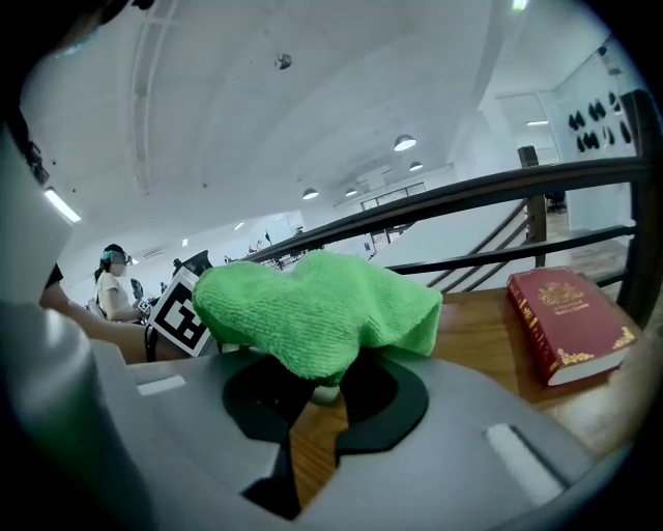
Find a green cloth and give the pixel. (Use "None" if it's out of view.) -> x=316, y=310
